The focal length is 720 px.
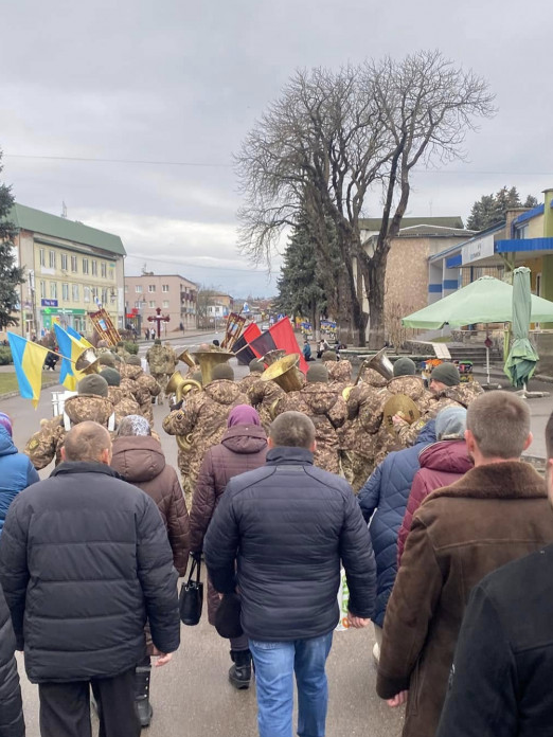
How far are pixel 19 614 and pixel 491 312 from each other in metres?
14.2

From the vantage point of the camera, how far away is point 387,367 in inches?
349

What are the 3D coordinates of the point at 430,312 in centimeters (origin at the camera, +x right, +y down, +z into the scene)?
(341, -121, 1615)

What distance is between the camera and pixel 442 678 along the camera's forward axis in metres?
2.39

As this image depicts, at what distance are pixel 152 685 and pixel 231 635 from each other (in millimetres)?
970

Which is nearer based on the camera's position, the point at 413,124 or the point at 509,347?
the point at 509,347

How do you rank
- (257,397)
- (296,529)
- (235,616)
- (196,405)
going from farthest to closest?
(257,397) → (196,405) → (235,616) → (296,529)

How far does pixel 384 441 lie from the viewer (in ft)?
21.2

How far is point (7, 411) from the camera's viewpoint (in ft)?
64.8

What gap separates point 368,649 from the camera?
5.25m

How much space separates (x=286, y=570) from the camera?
3397 millimetres

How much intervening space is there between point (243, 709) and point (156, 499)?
1.42m

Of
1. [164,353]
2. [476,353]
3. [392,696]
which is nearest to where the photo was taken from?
[392,696]

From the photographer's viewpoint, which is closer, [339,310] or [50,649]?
[50,649]

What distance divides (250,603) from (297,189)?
3941cm

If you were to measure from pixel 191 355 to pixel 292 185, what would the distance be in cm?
3103

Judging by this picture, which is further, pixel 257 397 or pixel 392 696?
pixel 257 397

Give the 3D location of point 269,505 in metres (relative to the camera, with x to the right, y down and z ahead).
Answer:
(-0.03, 0.66, 3.41)

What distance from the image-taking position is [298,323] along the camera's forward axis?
2422 inches

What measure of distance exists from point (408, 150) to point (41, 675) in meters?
37.6

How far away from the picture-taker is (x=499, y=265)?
38268mm

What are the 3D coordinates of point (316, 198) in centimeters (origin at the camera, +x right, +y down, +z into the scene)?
(213, -917, 3986)

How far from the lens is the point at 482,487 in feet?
7.72
